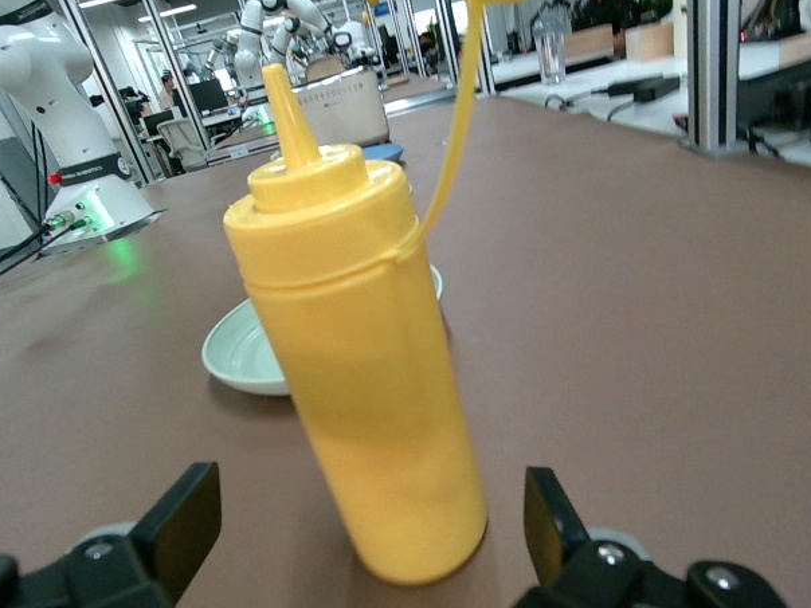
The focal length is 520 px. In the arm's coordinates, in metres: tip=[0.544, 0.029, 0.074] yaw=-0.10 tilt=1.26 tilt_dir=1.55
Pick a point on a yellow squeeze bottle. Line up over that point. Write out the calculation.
Yellow squeeze bottle: at (361, 365)
Going straight down, the gripper lands: below the image
Gap right in the image ≈ 0.002 m
Gap up in the image ≈ 0.016 m
Image right, in the arm's axes = (cos(yaw), sin(yaw)) = (cos(-0.10), sin(-0.10)) = (0.995, -0.100)
Image up, in the arm's axes = (-sin(yaw), cos(yaw)) = (0.100, 0.995)
Move = gap right × image right + gap up × image up = 0.002 × (0.995, -0.100) + 0.016 × (0.100, 0.995) = (0.004, 0.016) m
New position = tip + move = (0.544, 0.029) + (0.004, 0.016) = (0.548, 0.045) m
Distance to move = √(0.004² + 0.016²) = 0.016 m
Lined up before moving (within 0.02 m)? 0.016 < 0.02, so yes
